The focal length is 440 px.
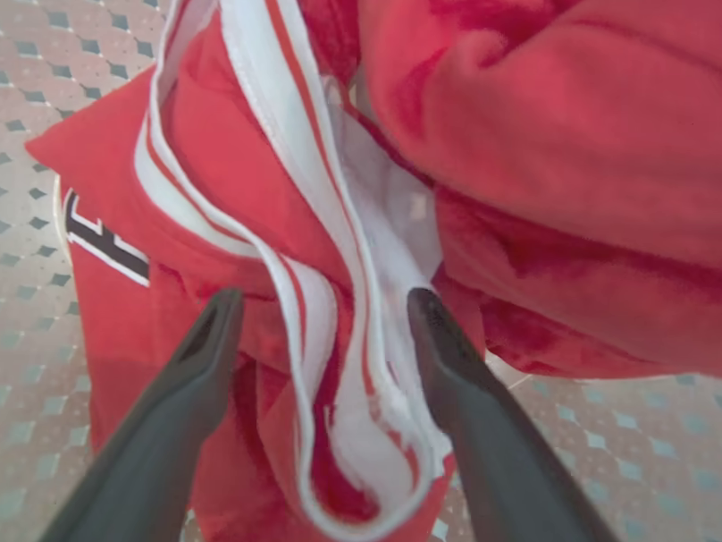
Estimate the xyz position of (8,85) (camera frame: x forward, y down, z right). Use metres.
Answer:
(0.116, -0.053, -0.100)

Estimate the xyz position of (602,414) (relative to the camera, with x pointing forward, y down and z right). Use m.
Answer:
(0.154, 0.050, 0.084)

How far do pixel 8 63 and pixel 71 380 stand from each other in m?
0.094

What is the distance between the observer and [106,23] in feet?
0.410

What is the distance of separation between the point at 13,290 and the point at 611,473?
191mm

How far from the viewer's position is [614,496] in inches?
5.07

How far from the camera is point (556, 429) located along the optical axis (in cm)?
15.9

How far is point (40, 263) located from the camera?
0.455 ft

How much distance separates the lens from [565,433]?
0.511 ft

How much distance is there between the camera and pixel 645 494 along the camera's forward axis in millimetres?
125

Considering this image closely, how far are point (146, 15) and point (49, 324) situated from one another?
10.3 centimetres

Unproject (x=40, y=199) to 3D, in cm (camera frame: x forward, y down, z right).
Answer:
(14.2, -2.5, -10.9)

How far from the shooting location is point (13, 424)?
0.112 metres

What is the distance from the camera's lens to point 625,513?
0.124 m

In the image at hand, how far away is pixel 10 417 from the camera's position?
11.2 centimetres
